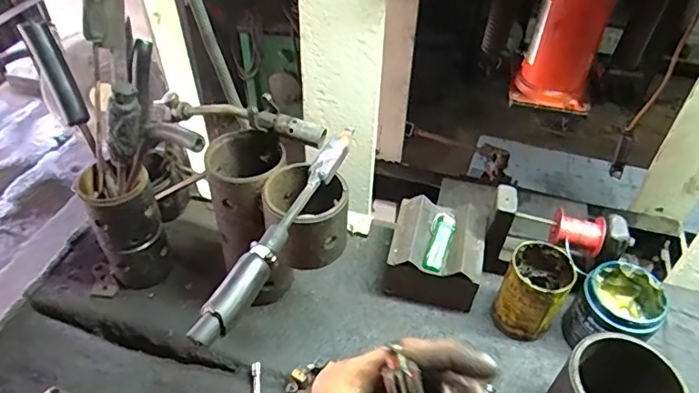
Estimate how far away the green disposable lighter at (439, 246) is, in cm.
66.7
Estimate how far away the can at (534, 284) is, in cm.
64.5
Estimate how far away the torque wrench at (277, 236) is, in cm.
48.1
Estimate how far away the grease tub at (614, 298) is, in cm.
62.8
